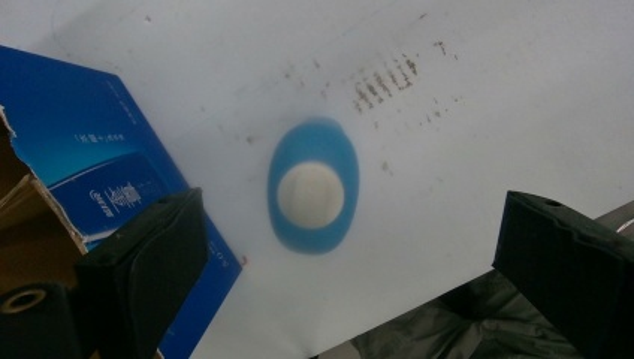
Operator: Can you tell how much farther the camera is from the surface at (419,159) than from the box near (90,150)? Report lengths in cm.
Robot: 10.1
Operator: Find the depth of the surface at (329,93). Report lengths in cm.
Robot: 33.1
Operator: Which has the larger distance to the camera, the surface at (248,302) or the surface at (85,74)?
Robot: surface at (248,302)
Operator: Which is at less depth: the surface at (44,238) or the surface at (543,112)?
Robot: surface at (44,238)
Operator: the surface at (33,162) further than 11 centimetres from cam
Yes or no?
Robot: yes
